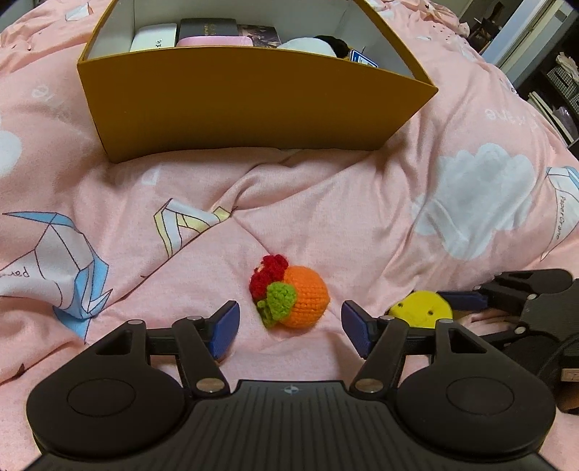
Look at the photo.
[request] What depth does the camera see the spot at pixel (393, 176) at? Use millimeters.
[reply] 262 millimeters
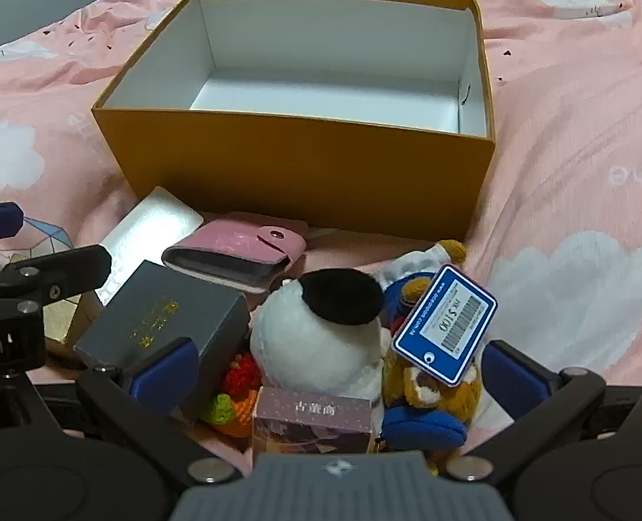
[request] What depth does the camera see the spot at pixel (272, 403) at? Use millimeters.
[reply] 204 millimeters
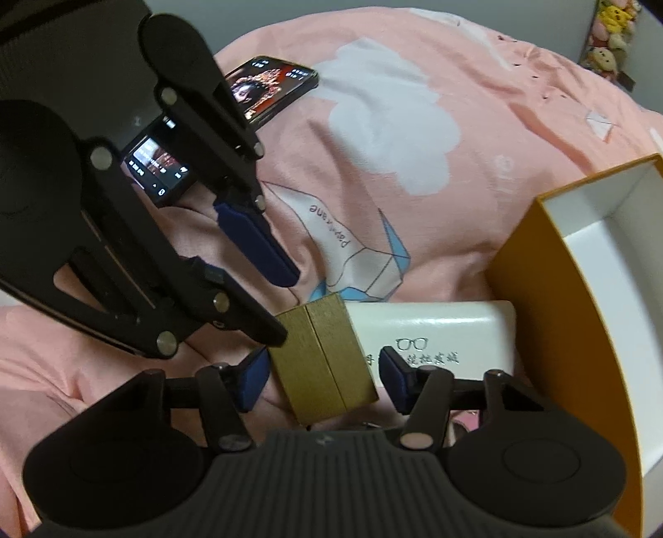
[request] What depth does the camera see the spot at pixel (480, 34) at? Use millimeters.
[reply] 334 millimeters
